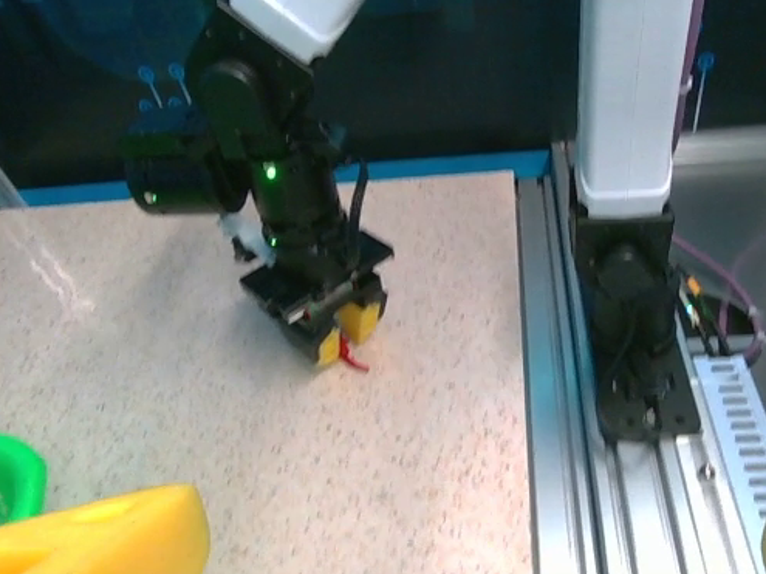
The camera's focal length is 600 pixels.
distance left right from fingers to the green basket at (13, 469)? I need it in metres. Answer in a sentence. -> I'd say 0.278 m left.
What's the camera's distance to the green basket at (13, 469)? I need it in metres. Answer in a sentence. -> Its depth is about 0.352 m.
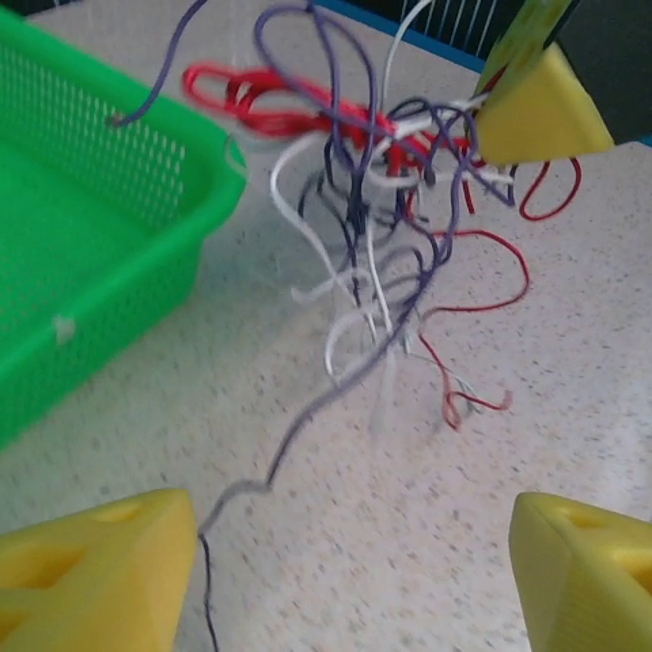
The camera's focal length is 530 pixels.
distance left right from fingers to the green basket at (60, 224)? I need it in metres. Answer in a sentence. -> I'd say 0.206 m left.
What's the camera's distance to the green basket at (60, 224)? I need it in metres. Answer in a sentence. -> Its depth is about 0.369 m.
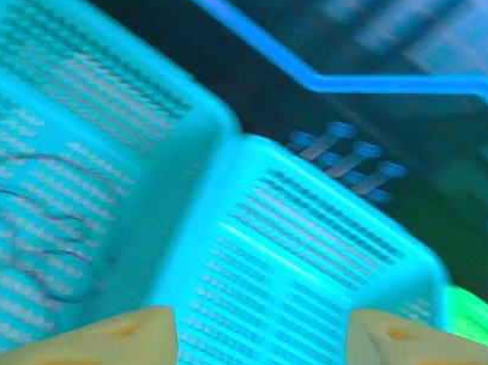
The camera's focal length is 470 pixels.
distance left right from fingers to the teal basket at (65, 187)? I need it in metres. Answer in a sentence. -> I'd say 0.174 m left.
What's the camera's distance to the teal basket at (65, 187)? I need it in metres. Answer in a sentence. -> Its depth is about 0.410 m.
